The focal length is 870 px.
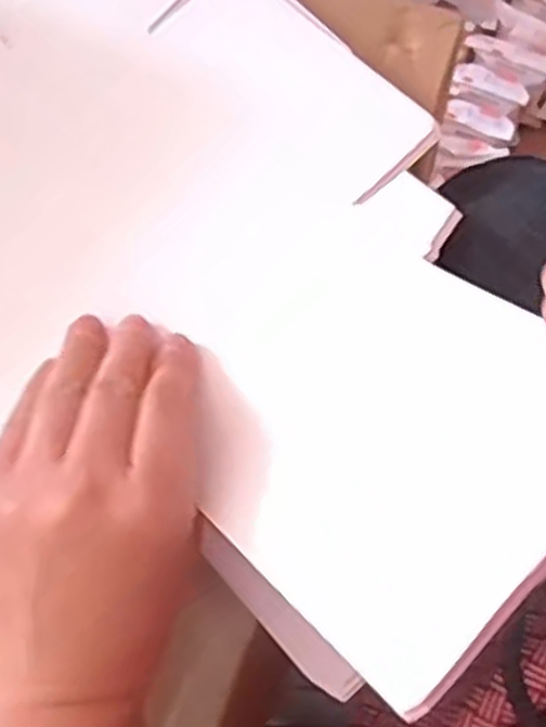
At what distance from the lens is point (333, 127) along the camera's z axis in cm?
37.3

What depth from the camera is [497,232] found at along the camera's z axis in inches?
13.85

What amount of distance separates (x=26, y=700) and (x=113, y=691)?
0.082 feet

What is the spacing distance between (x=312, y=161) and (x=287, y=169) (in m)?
0.01

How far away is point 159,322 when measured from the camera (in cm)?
34.8

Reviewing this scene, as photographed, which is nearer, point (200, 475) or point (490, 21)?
point (200, 475)

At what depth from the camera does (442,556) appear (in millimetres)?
254

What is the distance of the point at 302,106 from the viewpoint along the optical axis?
1.254 feet

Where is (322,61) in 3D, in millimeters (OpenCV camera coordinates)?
(23, -135, 386)

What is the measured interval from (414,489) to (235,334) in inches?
3.96

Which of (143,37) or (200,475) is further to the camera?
(143,37)

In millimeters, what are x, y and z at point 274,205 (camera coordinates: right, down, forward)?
(2, -67, 367)

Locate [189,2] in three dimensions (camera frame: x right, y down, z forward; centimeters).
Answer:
(-3.7, -16.5, 40.4)

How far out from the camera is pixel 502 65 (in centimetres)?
76.4

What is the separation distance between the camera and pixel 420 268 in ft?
1.10

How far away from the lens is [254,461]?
303 millimetres

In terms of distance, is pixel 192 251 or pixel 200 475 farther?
pixel 192 251

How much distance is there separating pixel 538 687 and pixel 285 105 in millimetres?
272

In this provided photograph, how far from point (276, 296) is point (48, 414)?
97 millimetres

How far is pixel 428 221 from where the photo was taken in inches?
13.61

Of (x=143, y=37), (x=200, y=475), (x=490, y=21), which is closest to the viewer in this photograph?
(x=200, y=475)

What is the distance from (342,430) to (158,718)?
132 millimetres

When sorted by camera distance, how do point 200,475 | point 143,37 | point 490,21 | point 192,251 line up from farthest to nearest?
point 490,21, point 143,37, point 192,251, point 200,475
